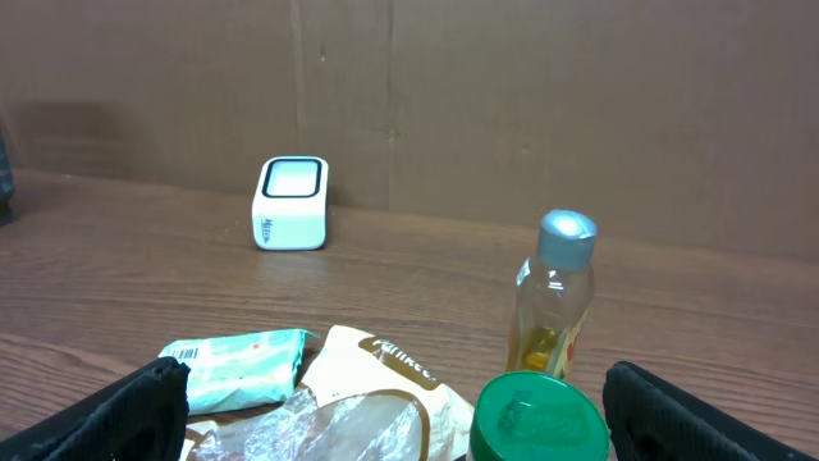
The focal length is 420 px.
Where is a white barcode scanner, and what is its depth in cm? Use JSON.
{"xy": [291, 190], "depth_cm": 52.6}
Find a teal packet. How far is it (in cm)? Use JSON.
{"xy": [243, 365], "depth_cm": 31.2}
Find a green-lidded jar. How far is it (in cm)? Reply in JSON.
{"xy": [539, 421], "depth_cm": 20.6}
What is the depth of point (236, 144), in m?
0.673
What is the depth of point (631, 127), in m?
0.517
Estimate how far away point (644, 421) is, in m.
0.082
